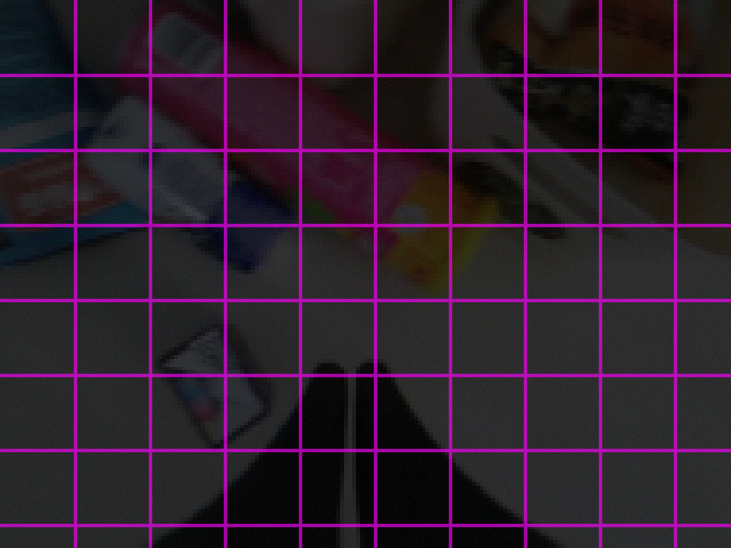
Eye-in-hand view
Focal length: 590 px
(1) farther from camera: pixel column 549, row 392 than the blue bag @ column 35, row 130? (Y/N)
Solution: Y
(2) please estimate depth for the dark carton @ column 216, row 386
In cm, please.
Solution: 26.6 cm
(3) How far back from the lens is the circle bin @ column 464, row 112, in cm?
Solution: 28.1 cm
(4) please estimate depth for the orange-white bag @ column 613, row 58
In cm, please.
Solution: 29.8 cm
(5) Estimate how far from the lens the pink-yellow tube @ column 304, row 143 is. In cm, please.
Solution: 30.7 cm
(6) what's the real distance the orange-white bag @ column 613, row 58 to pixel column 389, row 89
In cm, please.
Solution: 13.9 cm
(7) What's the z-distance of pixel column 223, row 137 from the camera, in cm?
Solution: 31.0 cm
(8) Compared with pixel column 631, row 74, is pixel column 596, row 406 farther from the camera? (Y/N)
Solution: Y
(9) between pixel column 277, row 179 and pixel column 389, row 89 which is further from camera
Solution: pixel column 389, row 89
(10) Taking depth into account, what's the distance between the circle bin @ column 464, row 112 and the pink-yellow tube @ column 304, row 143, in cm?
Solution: 8.4 cm
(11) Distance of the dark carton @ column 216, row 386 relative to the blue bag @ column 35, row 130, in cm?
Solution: 16.8 cm
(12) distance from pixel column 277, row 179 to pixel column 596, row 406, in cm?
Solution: 24.1 cm
